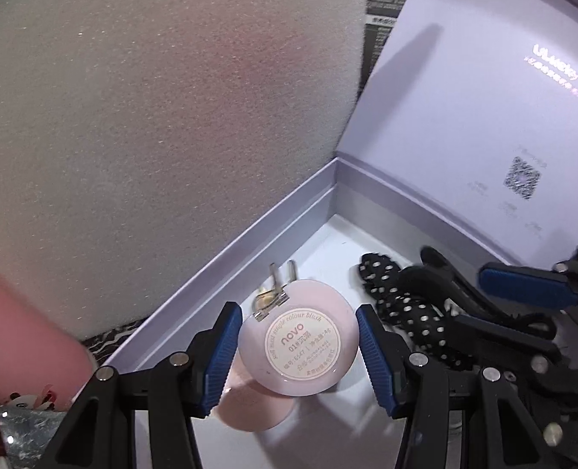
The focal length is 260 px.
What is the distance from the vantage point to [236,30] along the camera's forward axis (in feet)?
0.262

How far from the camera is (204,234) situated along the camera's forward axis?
0.149m

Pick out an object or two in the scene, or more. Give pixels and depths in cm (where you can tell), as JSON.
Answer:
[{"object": "open lavender box", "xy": [229, 259], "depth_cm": 13.6}, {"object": "round pink blush compact", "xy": [299, 338], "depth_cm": 10.2}, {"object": "pale hair clip", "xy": [274, 293]}, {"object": "grey foam sheet", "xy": [148, 123], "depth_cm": 9.1}]

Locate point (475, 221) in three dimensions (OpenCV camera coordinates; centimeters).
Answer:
(10.1, -0.8, 11.6)

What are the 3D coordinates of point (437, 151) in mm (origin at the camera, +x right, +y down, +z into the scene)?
(82, -47, 124)

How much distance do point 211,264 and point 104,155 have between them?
0.242 ft

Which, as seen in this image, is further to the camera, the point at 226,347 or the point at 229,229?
the point at 229,229

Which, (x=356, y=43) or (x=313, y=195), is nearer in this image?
(x=356, y=43)

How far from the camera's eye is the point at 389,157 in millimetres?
142

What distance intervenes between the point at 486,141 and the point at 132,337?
21.0 cm

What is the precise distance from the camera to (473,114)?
107 millimetres

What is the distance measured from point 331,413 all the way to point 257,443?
4.7 centimetres

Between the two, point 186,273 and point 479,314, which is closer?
point 479,314

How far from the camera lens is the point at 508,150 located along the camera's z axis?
0.098 meters

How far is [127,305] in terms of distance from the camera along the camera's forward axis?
0.155 meters

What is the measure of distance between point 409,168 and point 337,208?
71mm

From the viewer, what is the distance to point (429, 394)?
0.055 metres

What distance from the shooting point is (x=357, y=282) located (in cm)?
16.9
